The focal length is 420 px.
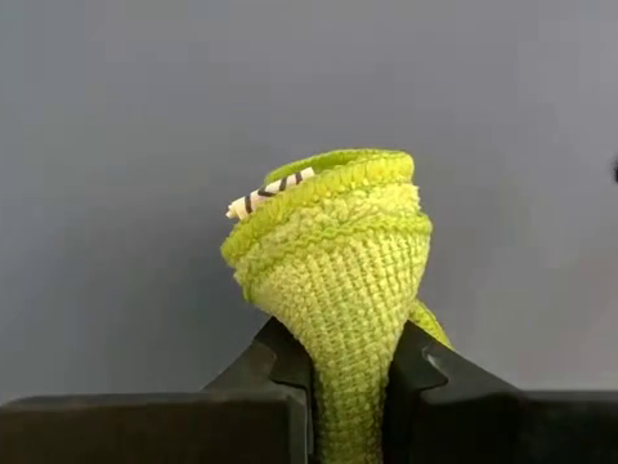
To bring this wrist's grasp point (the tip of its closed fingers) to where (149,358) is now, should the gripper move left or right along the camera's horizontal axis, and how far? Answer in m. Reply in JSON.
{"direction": "left", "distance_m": 0.053}

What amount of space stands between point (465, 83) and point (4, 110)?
17.0cm

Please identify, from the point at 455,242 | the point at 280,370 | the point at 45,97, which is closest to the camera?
the point at 280,370

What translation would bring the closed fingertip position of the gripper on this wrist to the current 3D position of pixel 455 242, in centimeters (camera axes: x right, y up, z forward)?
(5.8, 1.5, 7.7)

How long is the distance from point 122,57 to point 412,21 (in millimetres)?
112

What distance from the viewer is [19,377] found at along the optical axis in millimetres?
105

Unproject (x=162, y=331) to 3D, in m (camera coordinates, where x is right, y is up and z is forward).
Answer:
(-0.044, -0.030, 0.123)

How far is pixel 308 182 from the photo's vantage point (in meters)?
0.079

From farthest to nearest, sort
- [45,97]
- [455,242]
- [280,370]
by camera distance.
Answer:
1. [455,242]
2. [45,97]
3. [280,370]

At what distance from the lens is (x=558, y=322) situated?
0.231 meters

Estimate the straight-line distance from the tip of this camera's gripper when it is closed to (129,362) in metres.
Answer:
0.062

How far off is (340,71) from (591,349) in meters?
0.225

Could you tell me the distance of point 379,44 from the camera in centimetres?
15.9

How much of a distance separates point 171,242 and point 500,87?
164mm

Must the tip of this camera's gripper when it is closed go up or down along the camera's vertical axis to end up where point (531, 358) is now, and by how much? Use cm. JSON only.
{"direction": "down", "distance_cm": 4.6}

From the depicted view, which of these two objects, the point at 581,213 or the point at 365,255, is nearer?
the point at 365,255

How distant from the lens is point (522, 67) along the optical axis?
0.666 feet

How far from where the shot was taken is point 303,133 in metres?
0.144

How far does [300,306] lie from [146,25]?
0.310 feet

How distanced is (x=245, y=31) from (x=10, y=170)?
0.259 ft

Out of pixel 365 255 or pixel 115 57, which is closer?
pixel 365 255

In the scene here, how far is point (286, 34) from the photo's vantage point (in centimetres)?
13.9

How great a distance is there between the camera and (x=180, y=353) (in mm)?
126

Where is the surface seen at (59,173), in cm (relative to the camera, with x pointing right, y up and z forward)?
(-6.6, 1.6, 10.8)

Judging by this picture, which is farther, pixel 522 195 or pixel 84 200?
pixel 522 195

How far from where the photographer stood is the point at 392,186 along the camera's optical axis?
0.083 metres

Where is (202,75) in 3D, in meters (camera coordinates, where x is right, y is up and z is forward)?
(-0.032, 0.048, 0.126)
